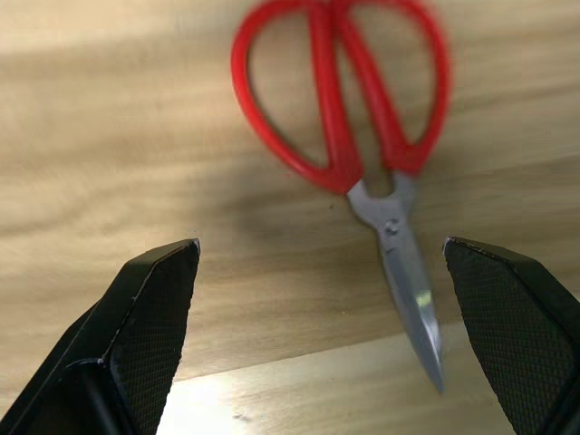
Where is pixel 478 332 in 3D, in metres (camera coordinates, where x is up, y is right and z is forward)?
(-0.027, 0.046, 0.086)

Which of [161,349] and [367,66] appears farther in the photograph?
[367,66]

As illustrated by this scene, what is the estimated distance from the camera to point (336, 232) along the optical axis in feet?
0.47

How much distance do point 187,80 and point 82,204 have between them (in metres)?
0.06

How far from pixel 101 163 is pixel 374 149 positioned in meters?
0.11

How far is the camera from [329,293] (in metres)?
0.14

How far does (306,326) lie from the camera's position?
138 mm

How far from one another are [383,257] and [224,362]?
7.3cm

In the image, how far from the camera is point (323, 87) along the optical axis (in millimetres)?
144

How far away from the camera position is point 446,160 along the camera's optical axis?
14.8cm

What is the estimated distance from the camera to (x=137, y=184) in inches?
5.43

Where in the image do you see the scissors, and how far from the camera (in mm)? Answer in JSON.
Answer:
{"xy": [349, 117], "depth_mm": 147}

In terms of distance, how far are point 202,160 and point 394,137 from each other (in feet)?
0.25

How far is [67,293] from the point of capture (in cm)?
13.2

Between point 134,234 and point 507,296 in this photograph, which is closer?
point 507,296

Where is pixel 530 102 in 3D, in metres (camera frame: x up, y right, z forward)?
(0.052, 0.107, 0.156)

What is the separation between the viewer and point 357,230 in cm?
14.2
